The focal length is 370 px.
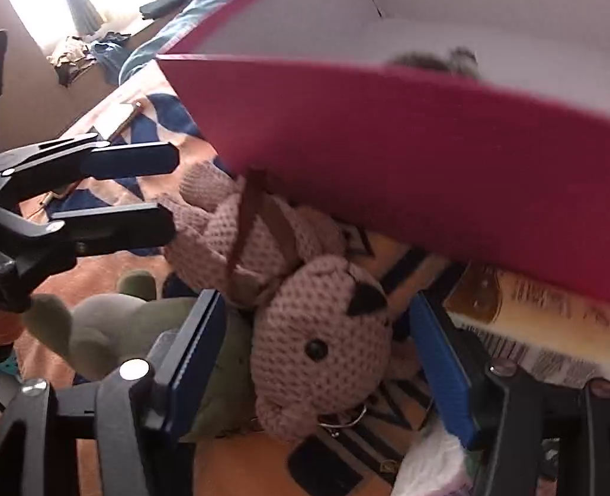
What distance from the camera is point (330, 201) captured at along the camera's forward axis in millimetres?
206

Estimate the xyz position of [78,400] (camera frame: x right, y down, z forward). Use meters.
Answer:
(-0.053, 0.038, 0.069)

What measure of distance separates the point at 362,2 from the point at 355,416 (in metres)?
0.343

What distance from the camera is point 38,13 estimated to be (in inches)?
54.00

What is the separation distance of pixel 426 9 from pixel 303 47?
148mm

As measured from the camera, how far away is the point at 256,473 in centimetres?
15.4

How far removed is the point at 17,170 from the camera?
14.7 centimetres

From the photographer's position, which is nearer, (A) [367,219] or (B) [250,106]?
(B) [250,106]

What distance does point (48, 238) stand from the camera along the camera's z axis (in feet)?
0.375

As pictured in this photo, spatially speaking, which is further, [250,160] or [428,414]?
[250,160]

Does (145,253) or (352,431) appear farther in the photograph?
(145,253)

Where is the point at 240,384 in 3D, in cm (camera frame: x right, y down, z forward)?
(-2.7, 5.8, 14.4)

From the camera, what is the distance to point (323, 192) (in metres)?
0.203

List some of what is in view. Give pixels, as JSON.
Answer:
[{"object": "box", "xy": [509, 165]}, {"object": "tissue pack", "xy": [426, 485]}, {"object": "book", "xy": [544, 319]}]

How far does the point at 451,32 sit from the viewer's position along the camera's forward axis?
28.4 cm

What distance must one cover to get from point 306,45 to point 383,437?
276 millimetres

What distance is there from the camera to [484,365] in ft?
0.253

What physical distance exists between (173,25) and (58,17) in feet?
4.640
